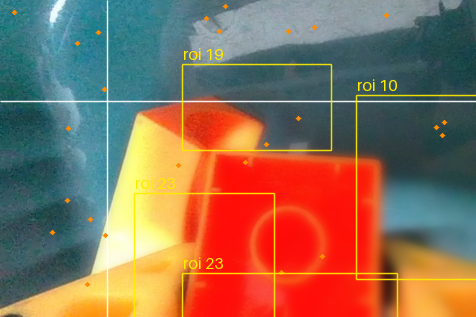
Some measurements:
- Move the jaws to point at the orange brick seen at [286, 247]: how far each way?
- left by 0.1 cm; up by 1.6 cm
